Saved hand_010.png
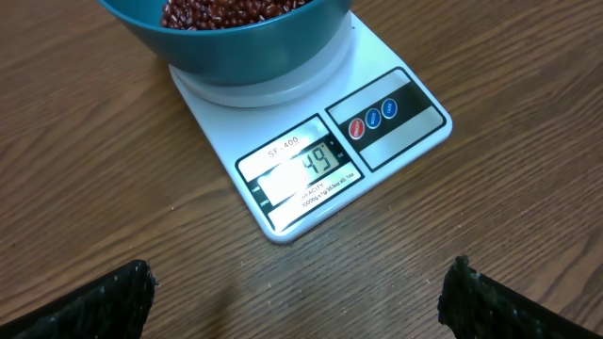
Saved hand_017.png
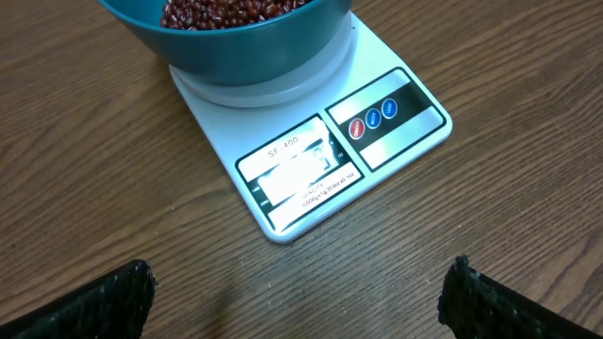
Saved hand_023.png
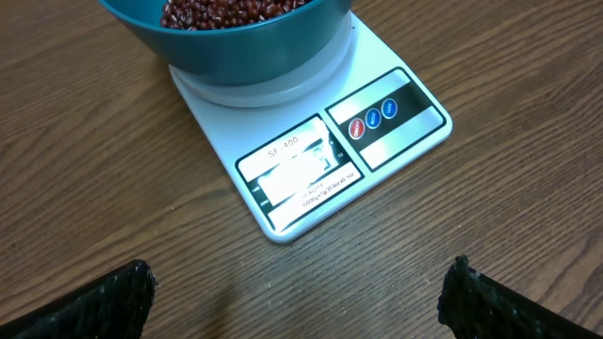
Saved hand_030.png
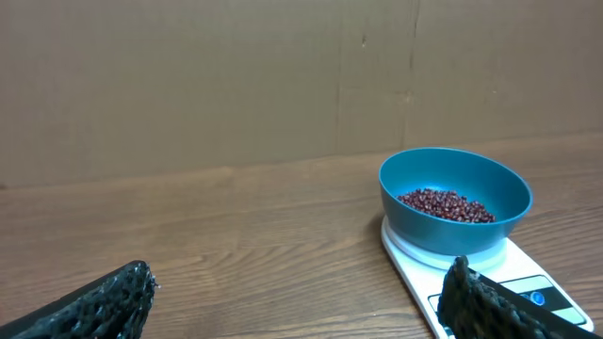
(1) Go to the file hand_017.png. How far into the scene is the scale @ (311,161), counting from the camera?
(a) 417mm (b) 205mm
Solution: b
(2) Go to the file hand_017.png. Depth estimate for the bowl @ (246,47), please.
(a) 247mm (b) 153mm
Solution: b
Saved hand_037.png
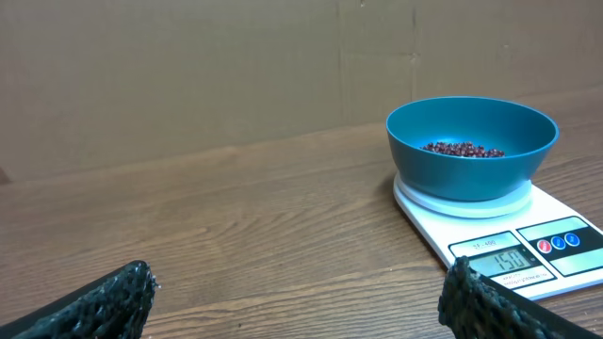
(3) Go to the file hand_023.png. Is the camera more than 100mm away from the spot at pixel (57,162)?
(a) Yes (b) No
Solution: a
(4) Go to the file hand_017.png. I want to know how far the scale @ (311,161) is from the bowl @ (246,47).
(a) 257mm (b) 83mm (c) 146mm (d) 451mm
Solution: b
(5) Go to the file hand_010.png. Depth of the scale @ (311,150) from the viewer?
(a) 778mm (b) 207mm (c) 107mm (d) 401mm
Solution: b
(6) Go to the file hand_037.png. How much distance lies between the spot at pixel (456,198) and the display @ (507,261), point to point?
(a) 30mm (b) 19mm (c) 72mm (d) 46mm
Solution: c
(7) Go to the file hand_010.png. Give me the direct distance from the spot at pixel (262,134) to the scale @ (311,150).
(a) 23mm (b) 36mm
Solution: b
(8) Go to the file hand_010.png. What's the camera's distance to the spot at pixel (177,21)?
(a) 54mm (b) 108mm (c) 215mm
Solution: c
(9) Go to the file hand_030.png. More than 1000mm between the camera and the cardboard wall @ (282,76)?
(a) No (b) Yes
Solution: a
